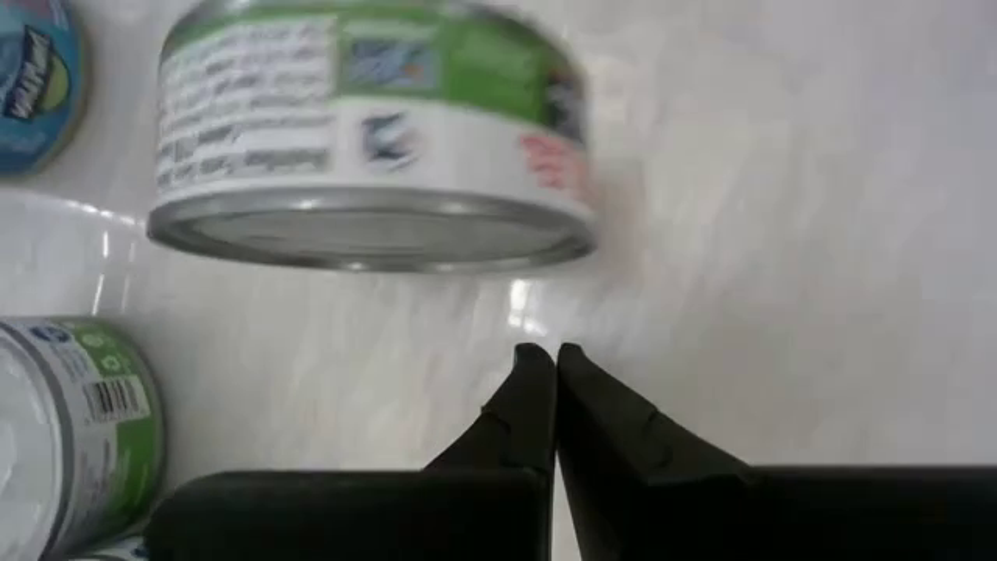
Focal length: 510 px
Q1. Are my fingertips within 10 cm of the can at (x=374, y=141)?
A1. Yes.

